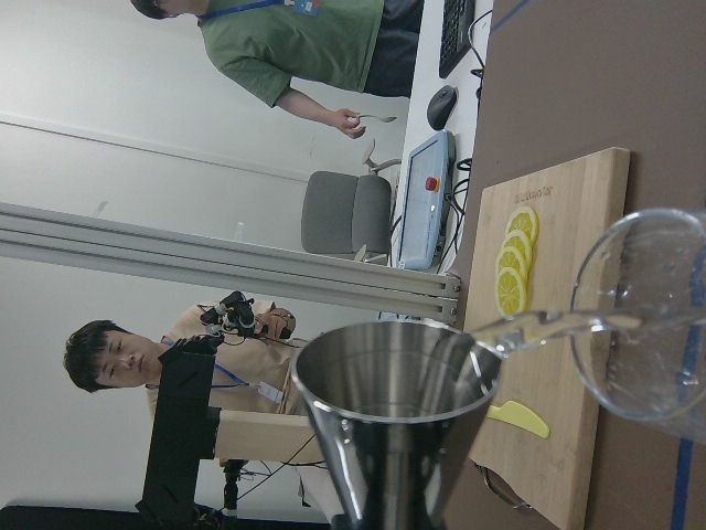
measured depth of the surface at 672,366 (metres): 0.16
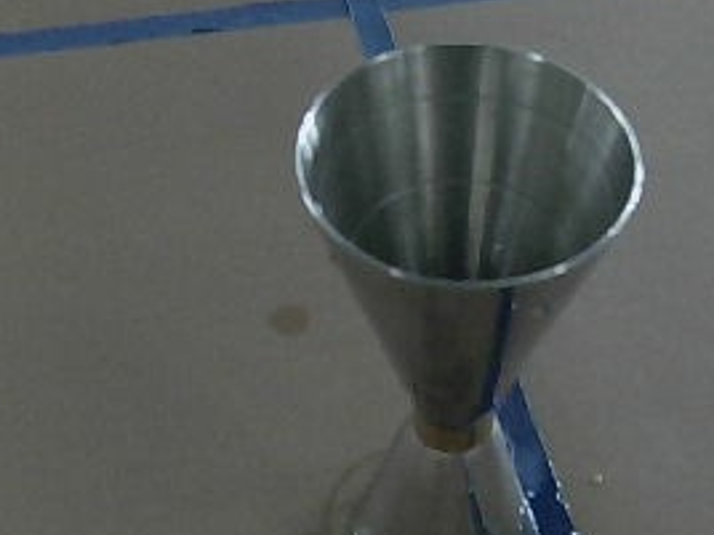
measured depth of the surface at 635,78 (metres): 0.36
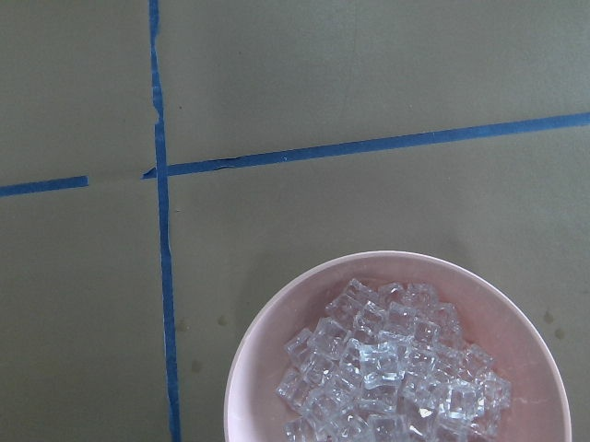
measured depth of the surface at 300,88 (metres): 0.38
